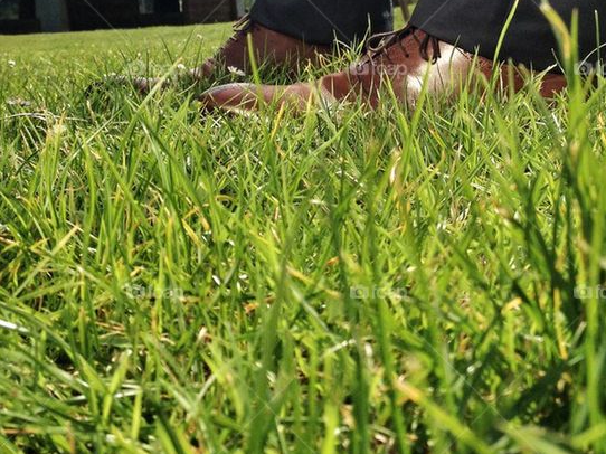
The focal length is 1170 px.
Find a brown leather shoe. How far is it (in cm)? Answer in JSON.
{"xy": [391, 76], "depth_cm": 90.5}
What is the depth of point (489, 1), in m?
0.90
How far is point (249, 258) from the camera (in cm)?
56.3
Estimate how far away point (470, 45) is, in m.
0.92
